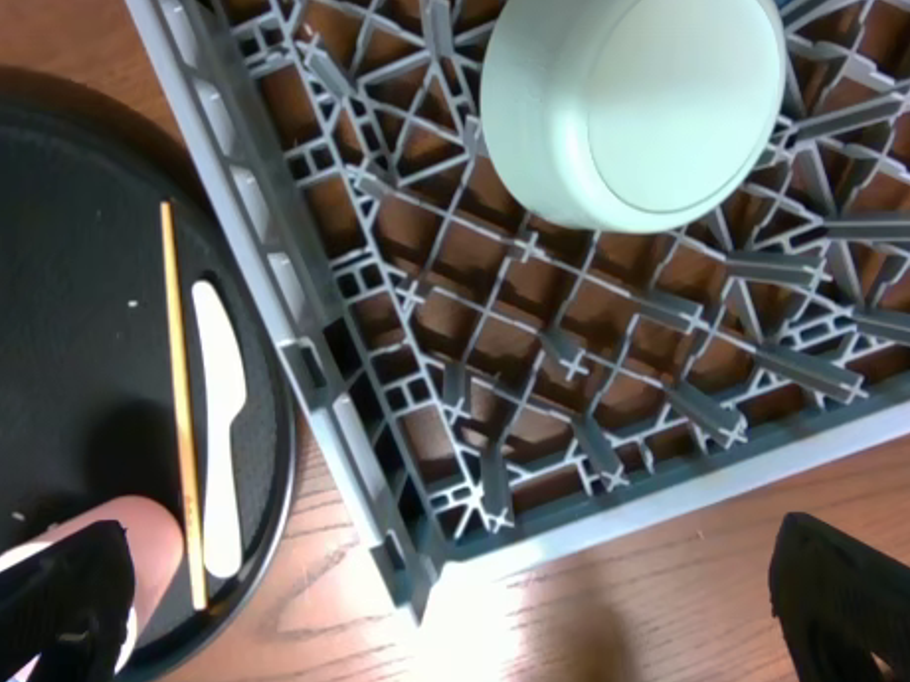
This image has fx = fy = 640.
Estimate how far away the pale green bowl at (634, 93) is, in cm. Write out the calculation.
Real span ≈ 11.1 cm
Edges: (479, 109), (778, 109)
Apparent span = 778 - 479 = 299 px
Depth = focal length × real span / apparent span = 640 × 11.1 / 299 = 23.8 cm
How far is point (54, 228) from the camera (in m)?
0.355
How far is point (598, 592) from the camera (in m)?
0.384
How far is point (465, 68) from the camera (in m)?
0.326
